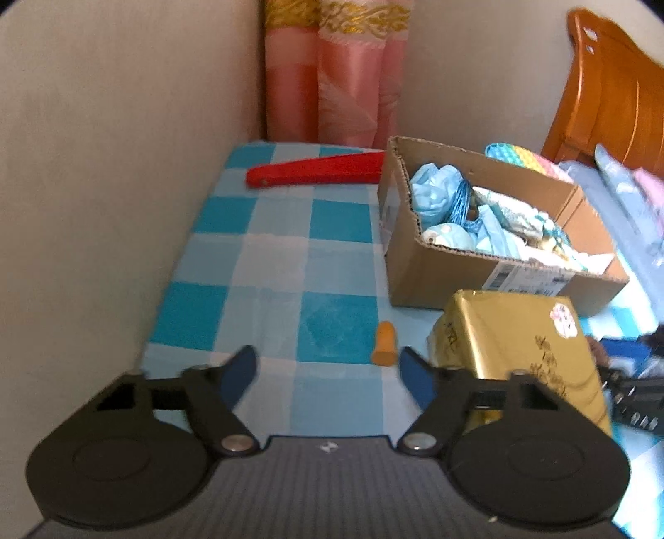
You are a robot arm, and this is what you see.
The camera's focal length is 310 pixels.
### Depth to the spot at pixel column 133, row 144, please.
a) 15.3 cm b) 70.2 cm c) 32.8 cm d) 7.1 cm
a

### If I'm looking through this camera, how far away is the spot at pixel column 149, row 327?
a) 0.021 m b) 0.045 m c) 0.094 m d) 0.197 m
d

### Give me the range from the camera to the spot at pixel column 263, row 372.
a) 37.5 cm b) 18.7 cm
b

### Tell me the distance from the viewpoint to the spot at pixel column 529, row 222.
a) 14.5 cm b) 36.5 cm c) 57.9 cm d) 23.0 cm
d

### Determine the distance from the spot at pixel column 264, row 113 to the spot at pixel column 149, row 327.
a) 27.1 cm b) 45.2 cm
b

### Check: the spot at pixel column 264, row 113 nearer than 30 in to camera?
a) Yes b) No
a

